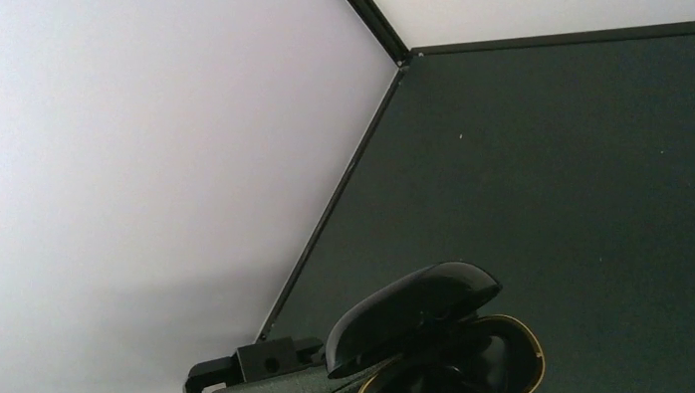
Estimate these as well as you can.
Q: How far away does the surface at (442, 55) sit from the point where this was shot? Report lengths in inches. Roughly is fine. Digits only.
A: 33
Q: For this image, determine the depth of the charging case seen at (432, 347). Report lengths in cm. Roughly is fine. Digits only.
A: 12
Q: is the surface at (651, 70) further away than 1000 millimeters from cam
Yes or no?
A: no
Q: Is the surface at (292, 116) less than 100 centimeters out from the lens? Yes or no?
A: yes
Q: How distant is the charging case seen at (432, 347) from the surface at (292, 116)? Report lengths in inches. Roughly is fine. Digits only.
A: 28
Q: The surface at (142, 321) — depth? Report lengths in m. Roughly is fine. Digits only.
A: 0.66
